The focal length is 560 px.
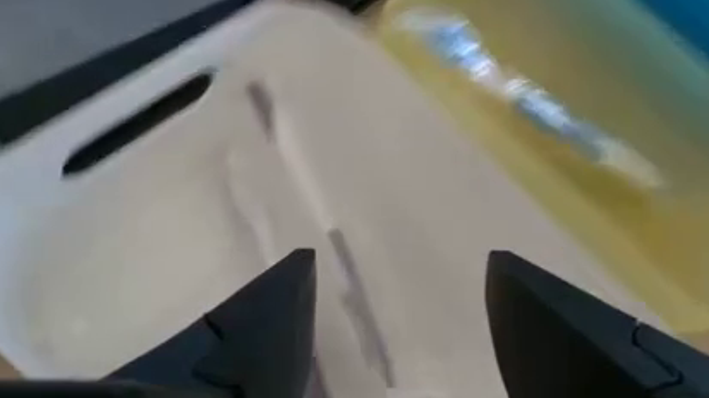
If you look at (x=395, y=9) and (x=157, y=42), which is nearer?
(x=395, y=9)

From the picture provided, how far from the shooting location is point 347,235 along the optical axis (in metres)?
0.236

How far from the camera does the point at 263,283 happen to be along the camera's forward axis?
8.8 cm

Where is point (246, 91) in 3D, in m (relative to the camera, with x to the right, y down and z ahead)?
(-0.039, -0.039, 0.200)

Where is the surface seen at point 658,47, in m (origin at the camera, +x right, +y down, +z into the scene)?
(0.154, -0.077, 0.279)

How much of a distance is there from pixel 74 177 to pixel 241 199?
0.075 metres

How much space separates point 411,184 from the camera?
0.205m

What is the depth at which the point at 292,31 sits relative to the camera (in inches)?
7.30

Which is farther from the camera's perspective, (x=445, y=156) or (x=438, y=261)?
(x=438, y=261)

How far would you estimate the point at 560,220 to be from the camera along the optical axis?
220 millimetres

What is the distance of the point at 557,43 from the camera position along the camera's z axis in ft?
1.023

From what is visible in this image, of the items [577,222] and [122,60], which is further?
[122,60]

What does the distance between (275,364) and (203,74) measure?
0.127 m

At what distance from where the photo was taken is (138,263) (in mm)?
206

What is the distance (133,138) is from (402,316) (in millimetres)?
127

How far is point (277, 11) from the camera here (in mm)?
179

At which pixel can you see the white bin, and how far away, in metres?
[122,258], 0.205 metres
